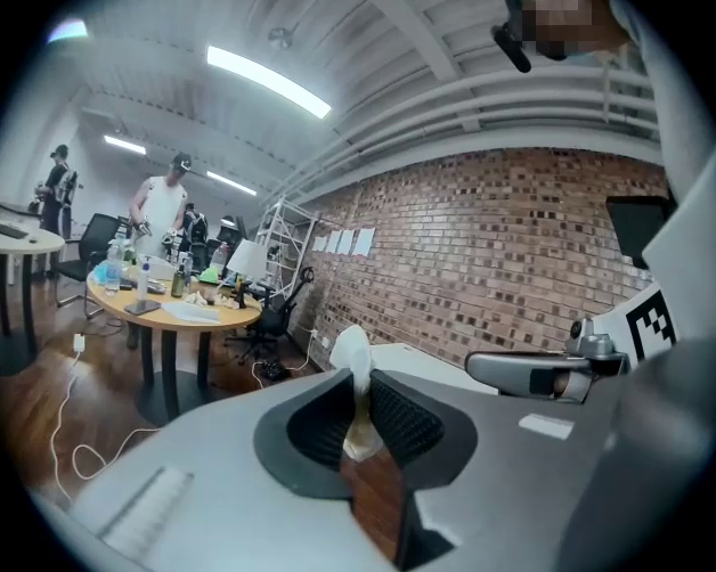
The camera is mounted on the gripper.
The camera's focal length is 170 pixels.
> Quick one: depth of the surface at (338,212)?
Estimated at 2.2 m.
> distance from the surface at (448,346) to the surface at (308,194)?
I'd say 3.6 m.
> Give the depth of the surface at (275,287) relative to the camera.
Roughly 2.4 m from the viewpoint.
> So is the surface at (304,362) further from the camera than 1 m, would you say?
yes
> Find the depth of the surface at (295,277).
2.5 m, roughly.
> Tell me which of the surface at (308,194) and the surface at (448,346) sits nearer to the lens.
That's the surface at (448,346).
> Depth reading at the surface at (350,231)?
It's 1.9 m away.
